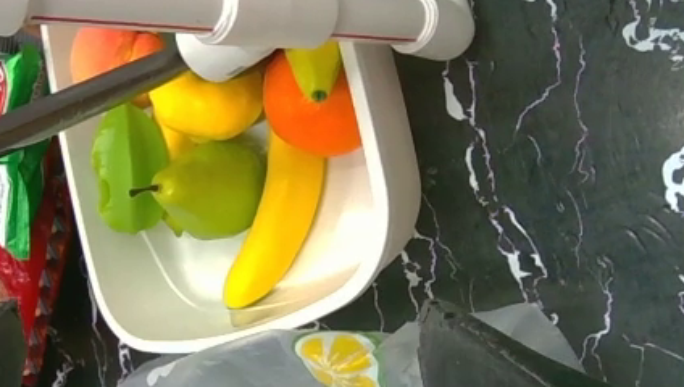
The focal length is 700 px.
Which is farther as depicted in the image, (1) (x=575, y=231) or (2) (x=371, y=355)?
(1) (x=575, y=231)

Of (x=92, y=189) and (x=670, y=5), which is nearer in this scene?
(x=670, y=5)

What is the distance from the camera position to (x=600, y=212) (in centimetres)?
38.1

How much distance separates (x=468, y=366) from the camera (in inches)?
4.82

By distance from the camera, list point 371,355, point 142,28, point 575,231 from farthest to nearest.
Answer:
point 575,231 → point 371,355 → point 142,28

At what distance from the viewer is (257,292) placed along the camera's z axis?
494 mm

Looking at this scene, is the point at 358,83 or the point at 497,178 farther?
the point at 497,178

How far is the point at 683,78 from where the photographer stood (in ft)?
1.179

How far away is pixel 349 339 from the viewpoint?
36.3 centimetres

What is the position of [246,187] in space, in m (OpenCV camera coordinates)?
(-0.067, -0.004, 0.475)

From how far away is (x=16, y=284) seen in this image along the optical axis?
23.09 inches

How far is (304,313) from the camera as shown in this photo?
1.285ft

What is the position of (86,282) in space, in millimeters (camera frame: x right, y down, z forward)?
(-251, 88, 656)

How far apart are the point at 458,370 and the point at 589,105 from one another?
286 millimetres

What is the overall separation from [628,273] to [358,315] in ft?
0.549

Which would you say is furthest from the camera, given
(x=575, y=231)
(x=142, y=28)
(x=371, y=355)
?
(x=575, y=231)

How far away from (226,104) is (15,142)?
0.194m

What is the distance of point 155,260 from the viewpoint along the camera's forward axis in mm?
561

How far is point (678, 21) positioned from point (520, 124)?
0.284 feet

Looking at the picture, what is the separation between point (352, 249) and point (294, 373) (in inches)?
3.84

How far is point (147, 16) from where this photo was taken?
0.833 ft

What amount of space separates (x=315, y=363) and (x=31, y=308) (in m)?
0.343

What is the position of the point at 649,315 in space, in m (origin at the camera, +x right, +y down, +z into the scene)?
(0.149, 0.060, 0.368)
